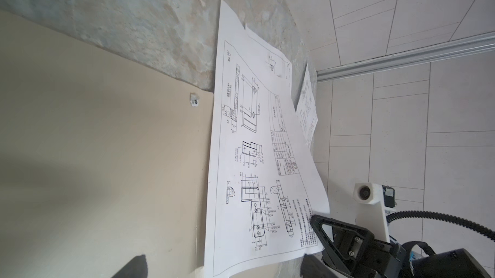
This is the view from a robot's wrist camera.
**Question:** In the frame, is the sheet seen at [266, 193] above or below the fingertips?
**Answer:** The sheet seen at [266, 193] appears above the fingertips in the frame.

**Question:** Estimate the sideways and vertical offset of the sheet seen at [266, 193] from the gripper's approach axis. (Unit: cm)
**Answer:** The gripper should go 6.5 centimeters to the right and 7.9 centimeters down.

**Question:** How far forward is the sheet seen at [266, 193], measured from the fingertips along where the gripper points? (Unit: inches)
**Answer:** Approx. 6.4 inches.

